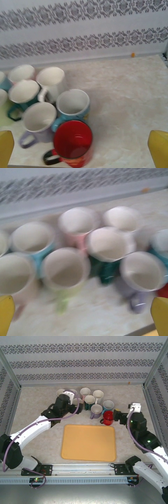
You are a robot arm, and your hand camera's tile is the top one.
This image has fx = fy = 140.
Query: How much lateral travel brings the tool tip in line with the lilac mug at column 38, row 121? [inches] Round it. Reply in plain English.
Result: Measured sideways from the fingers, the position of the lilac mug at column 38, row 121 is 5 in left.
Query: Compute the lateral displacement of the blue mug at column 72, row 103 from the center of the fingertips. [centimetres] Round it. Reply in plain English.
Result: The side-to-side move that centers the gripper on the blue mug at column 72, row 103 is 2 cm left.
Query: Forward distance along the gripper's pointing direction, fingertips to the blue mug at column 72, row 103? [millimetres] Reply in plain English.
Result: The forward distance from the fingertips along the approach axis to the blue mug at column 72, row 103 is 257 mm.
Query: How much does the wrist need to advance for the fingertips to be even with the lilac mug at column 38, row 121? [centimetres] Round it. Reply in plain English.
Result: Depth-wise, along the approach, the lilac mug at column 38, row 121 lies in front of the fingers by 24 cm.
